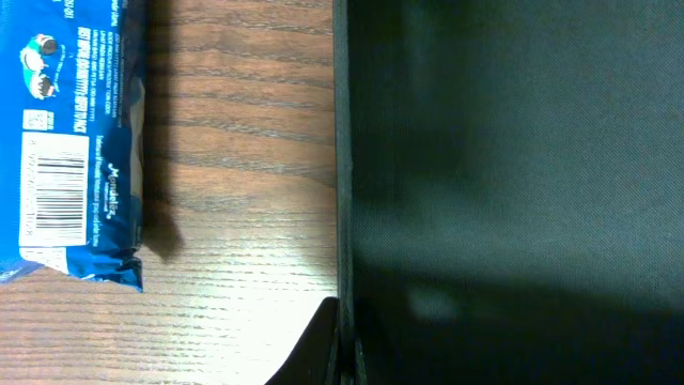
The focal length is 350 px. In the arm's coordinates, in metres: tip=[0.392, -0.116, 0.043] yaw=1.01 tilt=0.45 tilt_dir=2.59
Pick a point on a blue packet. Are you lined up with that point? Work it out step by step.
Blue packet: at (72, 41)
Spot straight below the gripper: (342, 270)
Offset right in the image ≈ -0.090 m
Offset up in the image ≈ 0.083 m
Image right, in the arm's axes = (cos(yaw), sin(yaw)) = (cos(1.01), sin(1.01)) = (0.532, 0.847)
Image up, in the arm's axes = (-sin(yaw), cos(yaw)) = (-0.847, 0.532)
Move = offset right · image right + offset up · image up = -0.090 · (0.532, 0.847) + 0.083 · (-0.847, 0.532) = (-0.118, -0.032) m
Goal = tip + move = (0.392, -0.116) + (-0.118, -0.032) = (0.274, -0.148) m
Distance to move = √((-0.118)² + (-0.032)²) = 0.122 m
Lined up (within 0.02 m)? 0.122 ≥ 0.02, so no
